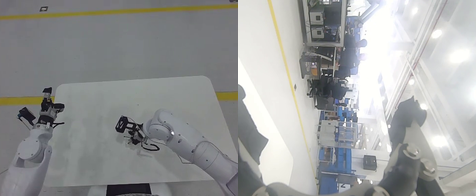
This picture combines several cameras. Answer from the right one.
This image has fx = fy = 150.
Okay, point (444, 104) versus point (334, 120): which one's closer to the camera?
point (444, 104)
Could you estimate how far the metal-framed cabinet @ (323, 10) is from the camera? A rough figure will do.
2.8 m
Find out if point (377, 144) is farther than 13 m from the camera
no
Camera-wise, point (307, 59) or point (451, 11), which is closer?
point (307, 59)
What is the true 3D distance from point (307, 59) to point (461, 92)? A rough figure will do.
4.2 m
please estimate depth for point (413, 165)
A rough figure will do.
0.1 m
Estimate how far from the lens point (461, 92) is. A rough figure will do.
4.8 m
